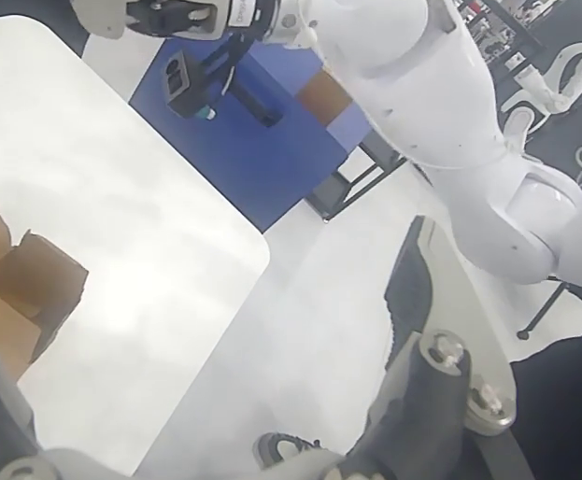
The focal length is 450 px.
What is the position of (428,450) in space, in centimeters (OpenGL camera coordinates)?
(2.0, -3.2, -7.5)

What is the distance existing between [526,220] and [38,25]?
29.83 inches

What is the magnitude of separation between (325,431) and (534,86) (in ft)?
7.740

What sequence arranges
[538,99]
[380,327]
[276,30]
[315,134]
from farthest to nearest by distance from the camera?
[538,99], [380,327], [315,134], [276,30]

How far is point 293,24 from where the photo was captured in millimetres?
353

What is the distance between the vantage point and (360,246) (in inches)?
90.79

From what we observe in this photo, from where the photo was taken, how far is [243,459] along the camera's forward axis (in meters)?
1.287

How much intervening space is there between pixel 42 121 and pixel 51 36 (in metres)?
0.212

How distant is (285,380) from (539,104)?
2389mm

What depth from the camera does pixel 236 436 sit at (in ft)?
4.310

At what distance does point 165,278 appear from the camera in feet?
1.893

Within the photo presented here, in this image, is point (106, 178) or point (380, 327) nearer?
point (106, 178)

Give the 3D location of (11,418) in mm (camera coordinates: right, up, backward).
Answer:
(-42, -28, -63)

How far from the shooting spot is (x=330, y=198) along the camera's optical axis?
2.243 meters

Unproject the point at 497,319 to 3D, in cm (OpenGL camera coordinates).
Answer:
(114.5, -44.3, -282.0)

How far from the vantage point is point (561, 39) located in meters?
3.188

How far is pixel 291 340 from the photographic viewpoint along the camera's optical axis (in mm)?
1653

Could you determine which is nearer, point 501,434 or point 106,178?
point 501,434

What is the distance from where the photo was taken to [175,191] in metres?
0.677

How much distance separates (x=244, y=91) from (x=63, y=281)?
518 millimetres

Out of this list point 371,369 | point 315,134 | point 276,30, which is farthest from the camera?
point 371,369

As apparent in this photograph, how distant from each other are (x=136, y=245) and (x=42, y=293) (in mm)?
209

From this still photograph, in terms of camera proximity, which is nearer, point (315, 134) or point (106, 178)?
point (106, 178)
